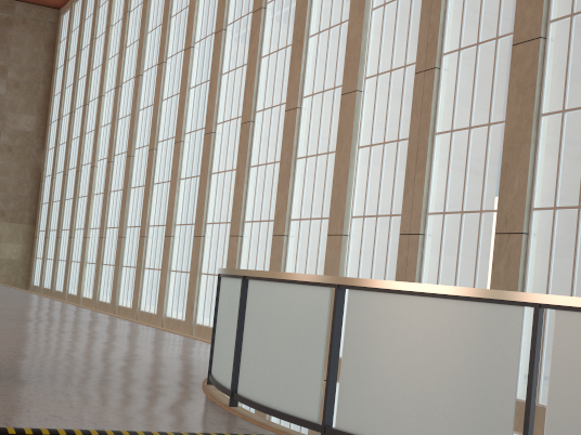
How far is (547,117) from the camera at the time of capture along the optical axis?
16882 millimetres

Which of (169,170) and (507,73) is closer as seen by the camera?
(507,73)

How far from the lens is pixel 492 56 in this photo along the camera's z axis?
18596mm

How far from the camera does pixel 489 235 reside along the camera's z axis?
18.0 m

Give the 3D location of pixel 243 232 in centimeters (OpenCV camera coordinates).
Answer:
(-142, 45, 2890)

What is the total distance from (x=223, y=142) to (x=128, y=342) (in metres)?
11.6

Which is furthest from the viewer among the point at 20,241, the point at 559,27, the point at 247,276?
the point at 20,241

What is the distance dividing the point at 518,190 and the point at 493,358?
29.9 feet

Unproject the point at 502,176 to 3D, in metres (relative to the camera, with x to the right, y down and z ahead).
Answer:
(3.88, -0.74, 17.59)

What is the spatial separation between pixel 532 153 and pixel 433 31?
180 inches

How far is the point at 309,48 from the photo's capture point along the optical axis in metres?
26.3

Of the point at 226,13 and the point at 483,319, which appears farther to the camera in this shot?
the point at 226,13

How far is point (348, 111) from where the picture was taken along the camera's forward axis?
2341 cm

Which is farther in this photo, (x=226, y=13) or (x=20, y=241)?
(x=20, y=241)

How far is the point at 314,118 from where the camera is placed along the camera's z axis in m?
25.4

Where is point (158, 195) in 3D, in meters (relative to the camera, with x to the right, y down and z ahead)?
(-5.12, -0.86, 37.27)

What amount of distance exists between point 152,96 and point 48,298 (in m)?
9.99

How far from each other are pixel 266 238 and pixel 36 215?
35.5 meters

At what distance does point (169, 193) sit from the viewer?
35.6 m

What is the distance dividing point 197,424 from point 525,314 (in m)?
8.13

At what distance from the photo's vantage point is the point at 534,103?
1703 cm

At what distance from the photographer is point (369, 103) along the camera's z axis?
2284cm

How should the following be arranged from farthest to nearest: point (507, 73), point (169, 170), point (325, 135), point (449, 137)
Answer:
point (169, 170)
point (325, 135)
point (449, 137)
point (507, 73)
